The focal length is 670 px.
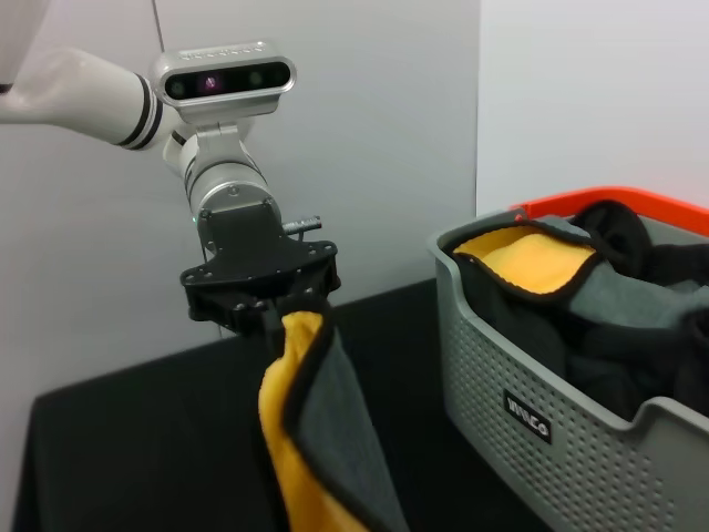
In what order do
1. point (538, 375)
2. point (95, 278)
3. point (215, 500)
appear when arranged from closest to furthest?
1. point (538, 375)
2. point (215, 500)
3. point (95, 278)

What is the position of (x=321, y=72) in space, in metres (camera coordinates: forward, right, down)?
(0.809, -0.048, -0.235)

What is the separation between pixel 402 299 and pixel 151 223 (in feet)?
1.16

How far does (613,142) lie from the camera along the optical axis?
2.419ft

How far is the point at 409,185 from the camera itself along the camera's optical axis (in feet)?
3.01

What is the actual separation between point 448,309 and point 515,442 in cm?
13.0

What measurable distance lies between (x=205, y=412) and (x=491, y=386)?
0.35 metres

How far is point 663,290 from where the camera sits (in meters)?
0.57

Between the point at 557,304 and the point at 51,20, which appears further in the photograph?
the point at 51,20

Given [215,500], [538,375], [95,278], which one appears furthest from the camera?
[95,278]

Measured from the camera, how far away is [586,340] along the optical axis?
52.7 cm

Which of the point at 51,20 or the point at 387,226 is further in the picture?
the point at 387,226

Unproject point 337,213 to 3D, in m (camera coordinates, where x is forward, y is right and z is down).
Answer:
(0.893, -0.033, -0.072)

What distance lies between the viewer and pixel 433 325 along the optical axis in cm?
89.4

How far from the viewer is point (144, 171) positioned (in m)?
0.78

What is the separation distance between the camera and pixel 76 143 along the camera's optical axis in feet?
2.45

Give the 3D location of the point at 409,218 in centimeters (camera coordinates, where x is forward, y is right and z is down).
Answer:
(93.9, 6.6, -6.8)

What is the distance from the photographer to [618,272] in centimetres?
65.2

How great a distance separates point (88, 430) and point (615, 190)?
638 millimetres

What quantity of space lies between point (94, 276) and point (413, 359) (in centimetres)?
39.1

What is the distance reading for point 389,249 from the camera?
3.107 ft

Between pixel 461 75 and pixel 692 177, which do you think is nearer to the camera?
pixel 692 177

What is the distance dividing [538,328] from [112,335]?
538mm
